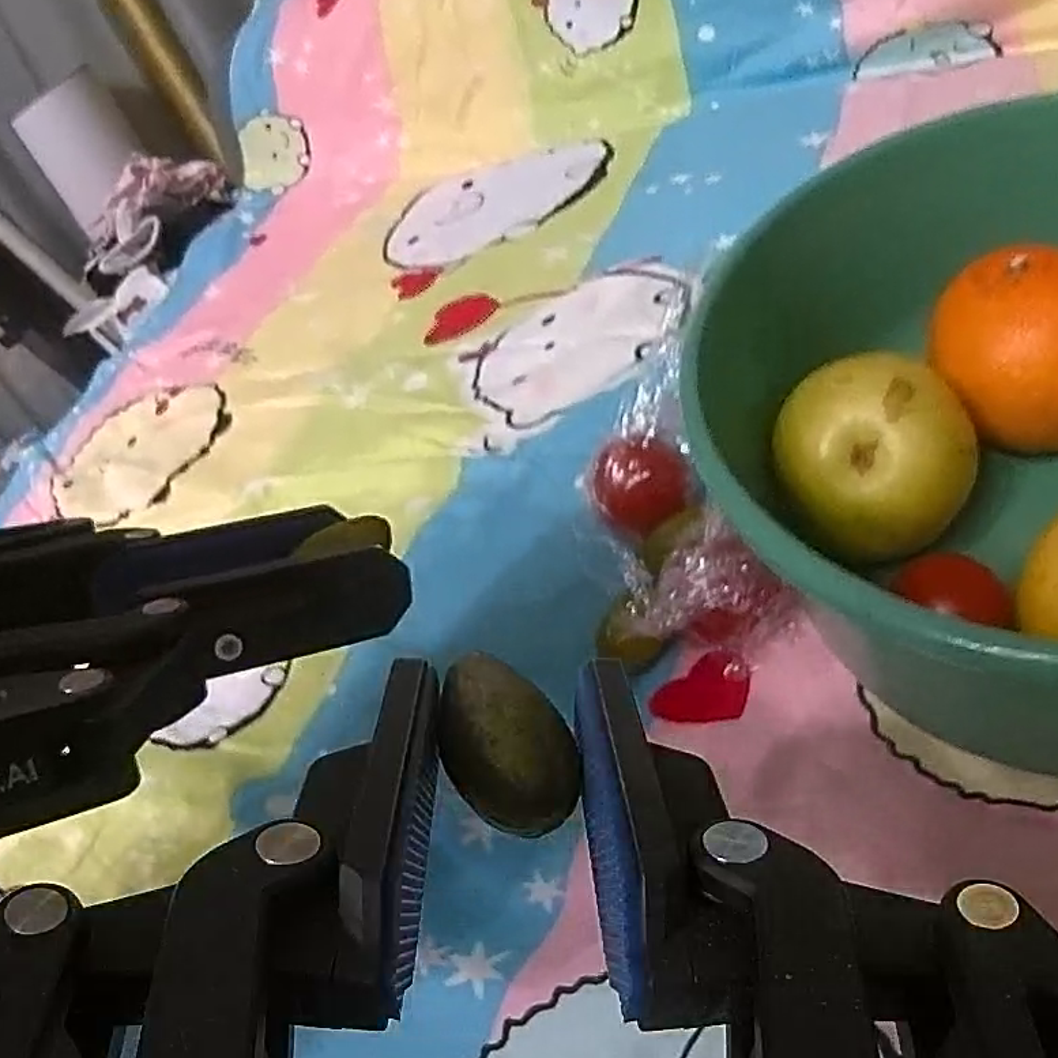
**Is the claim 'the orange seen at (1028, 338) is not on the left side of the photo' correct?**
yes

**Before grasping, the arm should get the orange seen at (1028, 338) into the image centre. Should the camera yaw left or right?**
right

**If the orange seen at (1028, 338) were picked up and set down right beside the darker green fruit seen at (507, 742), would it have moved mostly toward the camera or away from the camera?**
toward the camera

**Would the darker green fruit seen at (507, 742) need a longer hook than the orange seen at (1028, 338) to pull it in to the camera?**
no

